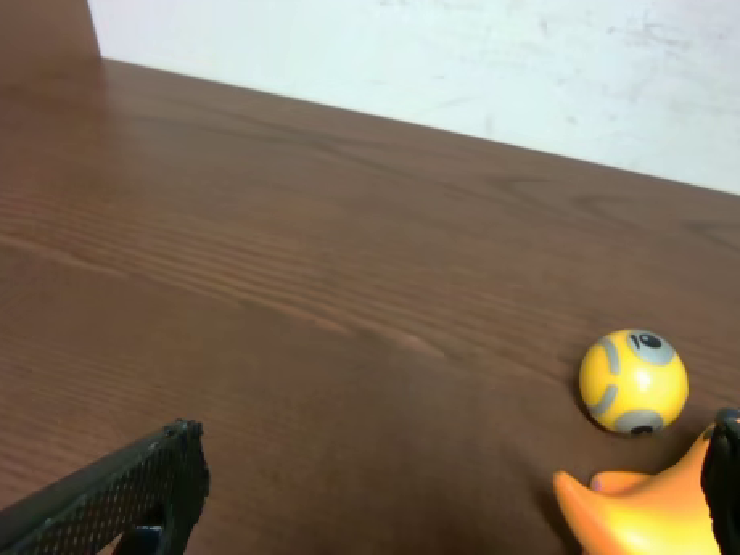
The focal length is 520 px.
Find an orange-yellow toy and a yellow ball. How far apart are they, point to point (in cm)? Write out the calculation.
Orange-yellow toy: pixel (642, 515), depth ≈ 20.2 cm
Yellow ball: pixel (631, 369), depth ≈ 27.3 cm
Gap across the image ≈ 4.8 cm
Depth gap = 27.3 - 20.2 = 7.1 cm
Straight-line distance = sqrt(gap across the image^2 + depth gap^2) = sqrt(4.8^2 + 7.1^2) = 8.6 cm
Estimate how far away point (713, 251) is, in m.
0.485
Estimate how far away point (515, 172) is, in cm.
55.9
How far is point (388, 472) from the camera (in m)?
0.264
